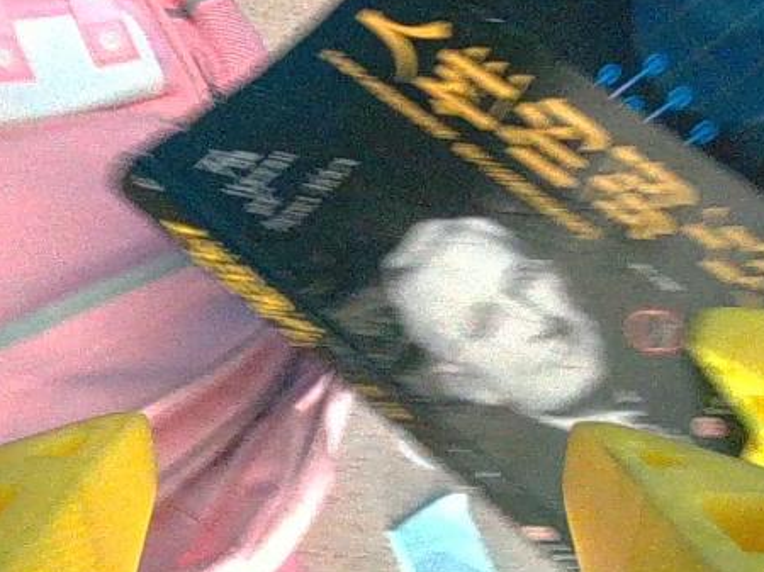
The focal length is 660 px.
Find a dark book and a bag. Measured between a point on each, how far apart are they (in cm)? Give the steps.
Dark book: at (498, 246), depth ≈ 22.3 cm
Bag: at (12, 29), depth ≈ 33.0 cm
Difference in the image plane ≈ 24.3 cm
Depth difference = 33.0 − 22.3 = 10.7 cm
Straight-line distance = √(difference in the image plane² + depth difference²) = √(24.3² + 10.7²) = 26.6 cm
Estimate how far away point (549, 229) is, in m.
0.23
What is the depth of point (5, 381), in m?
0.24
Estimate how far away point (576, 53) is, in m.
0.63
